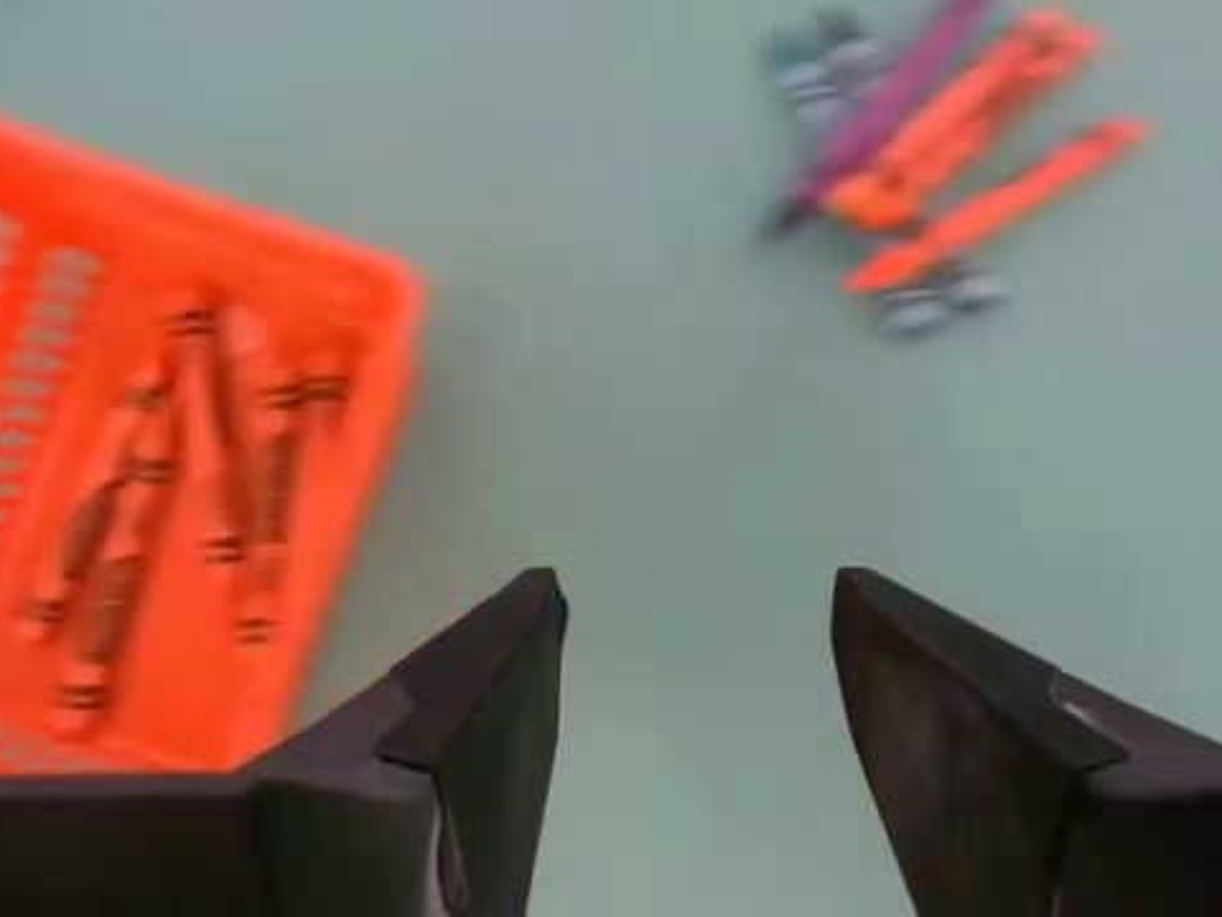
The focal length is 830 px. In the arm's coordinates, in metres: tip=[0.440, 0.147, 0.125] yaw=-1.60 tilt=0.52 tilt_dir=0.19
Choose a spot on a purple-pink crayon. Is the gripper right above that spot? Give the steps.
Purple-pink crayon: pixel (887, 105)
Where the gripper would land: (714, 603)
Error right in the image ≈ 0.049 m
Error up in the image ≈ 0.130 m
Image right, in the arm's axes = (cos(yaw), sin(yaw)) = (cos(-1.60), sin(-1.60)) = (-0.029, -1.000)
Image up, in the arm's axes = (-sin(yaw), cos(yaw)) = (1.000, -0.029)
Move = error right × image right + error up × image up = 0.049 × (-0.029, -1.000) + 0.130 × (1.000, -0.029) = (0.129, -0.053) m
New position = tip + move = (0.440, 0.147) + (0.129, -0.053) = (0.569, 0.094) m
Length of the move = √(0.129² + (-0.053)²) = 0.139 m
Lined up (within 0.02 m)? 0.139 ≥ 0.02, so no
